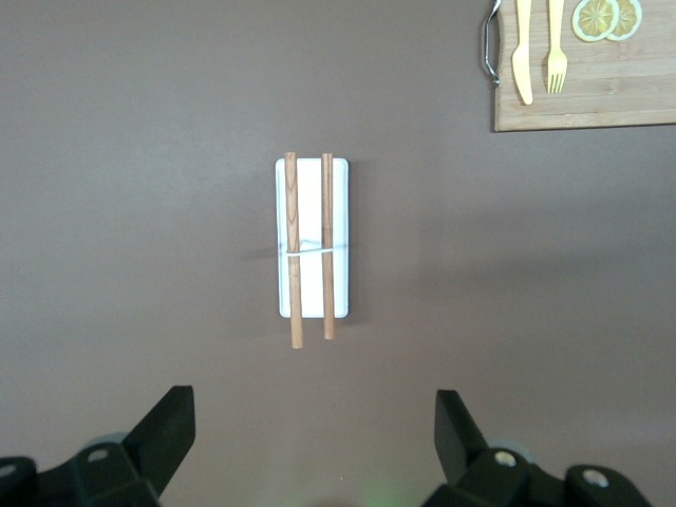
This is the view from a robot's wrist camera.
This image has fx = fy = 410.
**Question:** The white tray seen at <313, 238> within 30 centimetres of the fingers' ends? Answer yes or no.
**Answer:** No.

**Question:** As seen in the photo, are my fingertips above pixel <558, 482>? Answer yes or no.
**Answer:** Yes.

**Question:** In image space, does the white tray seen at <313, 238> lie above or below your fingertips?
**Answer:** Above.

